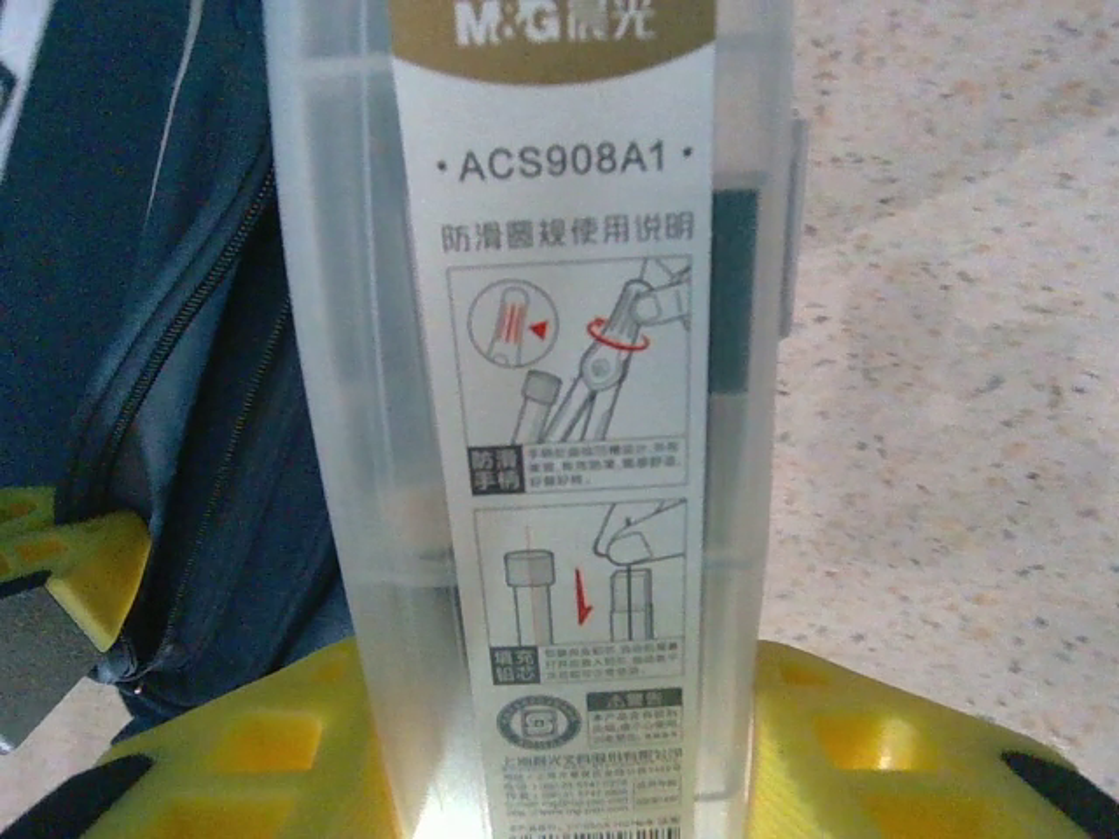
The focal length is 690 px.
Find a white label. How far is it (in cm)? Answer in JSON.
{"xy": [562, 196], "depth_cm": 5.6}
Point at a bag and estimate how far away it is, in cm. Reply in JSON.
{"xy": [152, 401], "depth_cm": 20.4}
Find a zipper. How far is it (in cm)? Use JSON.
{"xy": [215, 278], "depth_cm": 19.2}
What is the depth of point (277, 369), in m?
0.198
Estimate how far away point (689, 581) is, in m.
0.067
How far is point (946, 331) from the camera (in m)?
0.171
